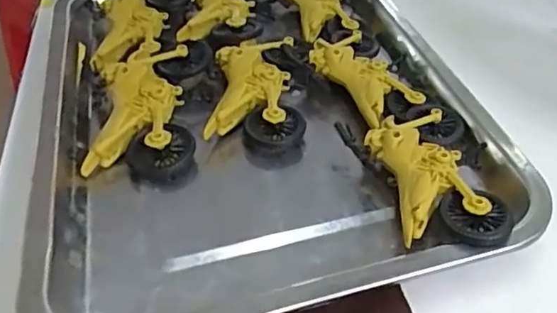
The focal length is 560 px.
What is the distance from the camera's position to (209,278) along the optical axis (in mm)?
293

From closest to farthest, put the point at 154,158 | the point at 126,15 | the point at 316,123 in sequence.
the point at 154,158, the point at 316,123, the point at 126,15

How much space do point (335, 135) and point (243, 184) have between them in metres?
0.067

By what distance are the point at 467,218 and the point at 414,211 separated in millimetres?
29

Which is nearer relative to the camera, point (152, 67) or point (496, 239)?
point (496, 239)

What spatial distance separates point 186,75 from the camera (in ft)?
1.295

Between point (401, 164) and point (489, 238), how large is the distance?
6.4cm

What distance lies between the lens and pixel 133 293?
11.39 inches

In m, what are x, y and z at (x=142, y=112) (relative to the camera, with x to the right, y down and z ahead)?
(-0.082, -0.028, 0.362)

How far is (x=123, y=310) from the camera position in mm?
282

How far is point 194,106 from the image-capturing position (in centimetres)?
38.4

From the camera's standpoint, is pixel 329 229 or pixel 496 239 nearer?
pixel 496 239

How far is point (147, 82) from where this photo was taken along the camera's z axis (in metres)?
0.376

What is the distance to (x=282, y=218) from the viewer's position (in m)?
0.317

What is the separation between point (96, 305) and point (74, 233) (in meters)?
0.042

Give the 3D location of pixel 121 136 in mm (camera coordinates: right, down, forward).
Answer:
(-91, -13, 354)

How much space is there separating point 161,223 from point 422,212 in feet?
0.460

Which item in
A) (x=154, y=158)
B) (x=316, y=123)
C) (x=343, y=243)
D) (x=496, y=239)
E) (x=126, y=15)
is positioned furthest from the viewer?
(x=126, y=15)

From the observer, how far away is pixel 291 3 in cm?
46.8

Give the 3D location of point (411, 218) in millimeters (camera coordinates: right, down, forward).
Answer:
(67, 32, 280)

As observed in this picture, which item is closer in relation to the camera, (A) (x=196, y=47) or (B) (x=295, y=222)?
(B) (x=295, y=222)

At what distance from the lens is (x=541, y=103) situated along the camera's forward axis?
1.338 ft

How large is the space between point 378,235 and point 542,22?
11.87 inches
